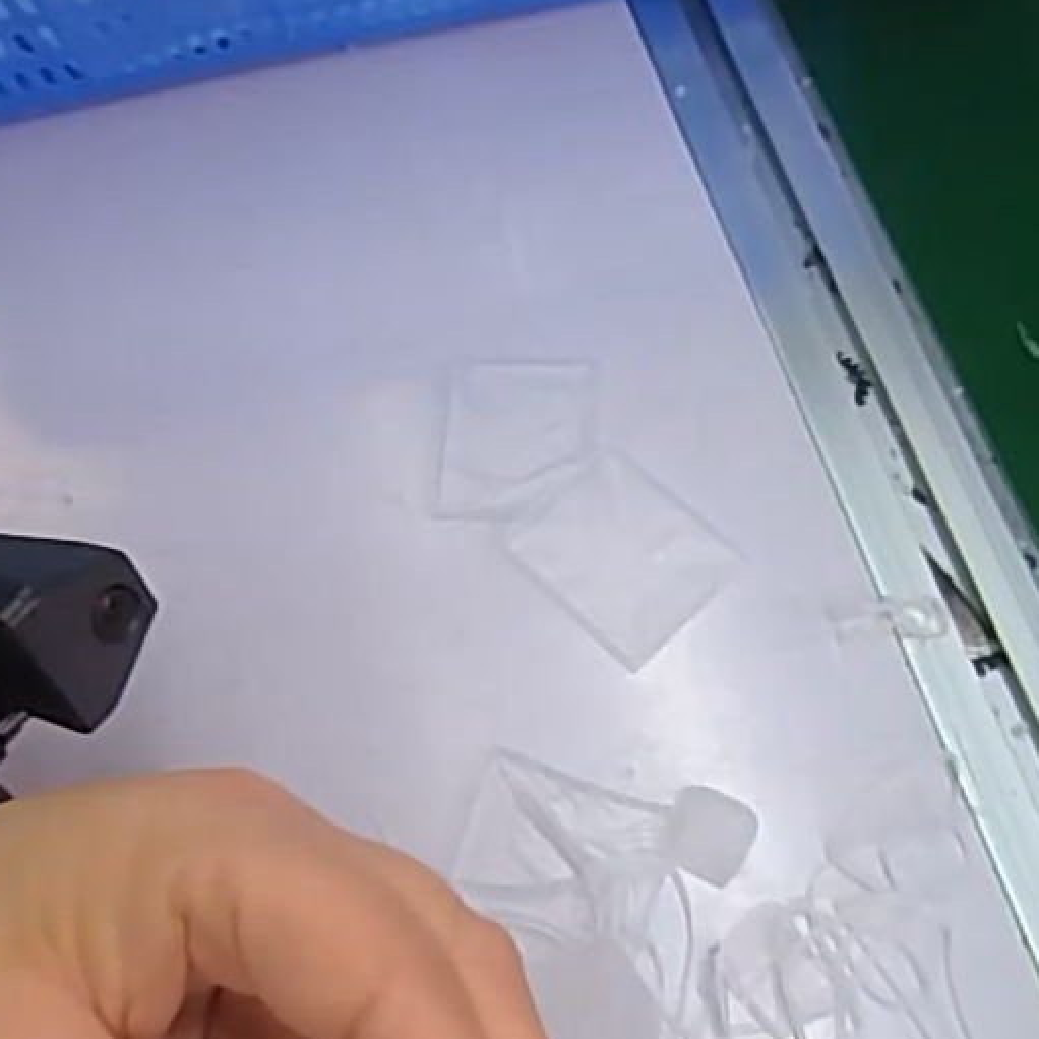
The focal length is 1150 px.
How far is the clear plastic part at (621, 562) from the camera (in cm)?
30.0
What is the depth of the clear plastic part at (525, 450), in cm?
31.6
